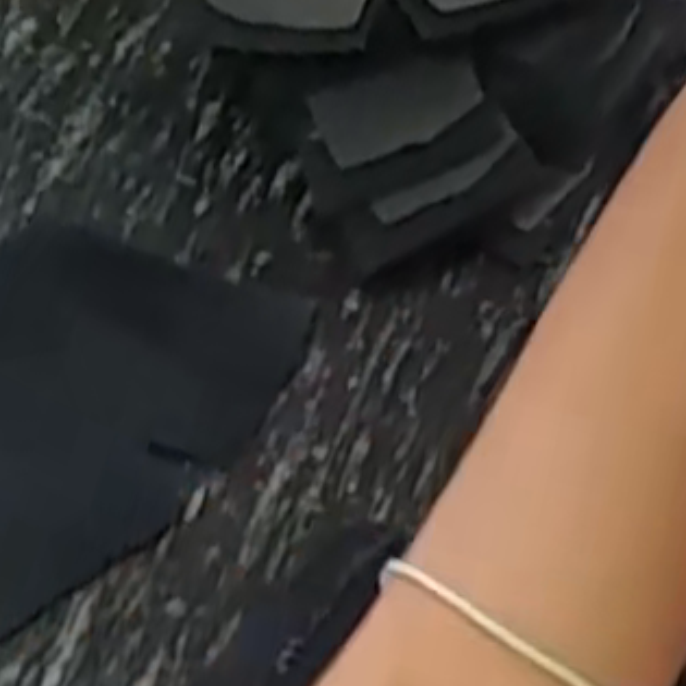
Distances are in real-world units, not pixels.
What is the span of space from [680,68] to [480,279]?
85 mm

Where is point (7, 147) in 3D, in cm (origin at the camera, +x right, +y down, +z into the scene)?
(-8.4, -4.9, 38.0)

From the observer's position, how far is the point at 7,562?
31.4 centimetres

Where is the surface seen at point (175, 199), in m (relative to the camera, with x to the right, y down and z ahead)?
(-0.041, -0.035, 0.369)

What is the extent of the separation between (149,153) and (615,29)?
11.7 centimetres

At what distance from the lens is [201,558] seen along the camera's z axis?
0.317 m

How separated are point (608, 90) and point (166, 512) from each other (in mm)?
151

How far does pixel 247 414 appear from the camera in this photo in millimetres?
336

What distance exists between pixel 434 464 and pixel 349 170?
0.077m

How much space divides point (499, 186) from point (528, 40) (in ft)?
0.113

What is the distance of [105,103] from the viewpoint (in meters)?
0.384

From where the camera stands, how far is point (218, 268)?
35.8cm

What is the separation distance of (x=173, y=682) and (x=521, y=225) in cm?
13.8

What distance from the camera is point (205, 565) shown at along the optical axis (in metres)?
0.316

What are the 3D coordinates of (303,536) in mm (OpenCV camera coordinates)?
(-8, 42, 319)

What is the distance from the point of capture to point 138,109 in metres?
0.382

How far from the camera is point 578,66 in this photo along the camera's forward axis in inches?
14.35

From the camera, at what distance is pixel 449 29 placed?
35.5 cm
